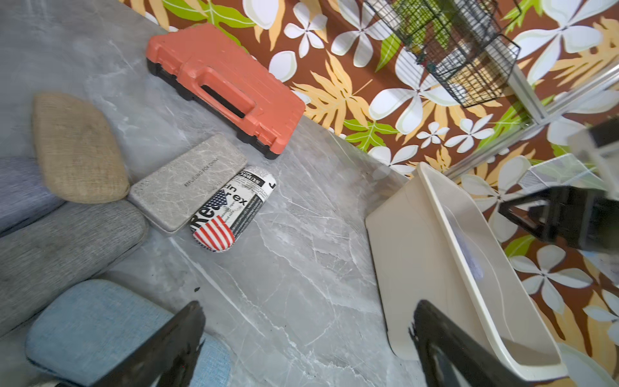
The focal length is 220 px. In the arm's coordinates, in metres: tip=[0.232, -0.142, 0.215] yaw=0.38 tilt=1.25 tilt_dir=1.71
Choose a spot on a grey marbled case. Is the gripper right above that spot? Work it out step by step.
Grey marbled case: pixel (171, 194)
Spot straight below the gripper: (191, 357)
Offset right in the picture: about -0.079 m
Offset up in the picture: about 0.148 m
Picture right, in the arm's axes = (cos(yaw), sin(yaw)) = (cos(0.38), sin(0.38)) = (0.929, 0.371)
Picture up, in the arm's axes = (-sin(yaw), cos(yaw)) = (-0.371, 0.929)
Move = offset right * picture right + offset up * picture up = -0.079 * (0.929, 0.371) + 0.148 * (-0.371, 0.929) = (-0.128, 0.108) m
Target = tip + move = (0.232, -0.142) + (-0.128, 0.108) = (0.104, -0.034) m
Distance to move = sqrt((-0.128)^2 + 0.108^2) = 0.167 m
Lined up (within 0.02 m)? 0.167 >= 0.02, so no
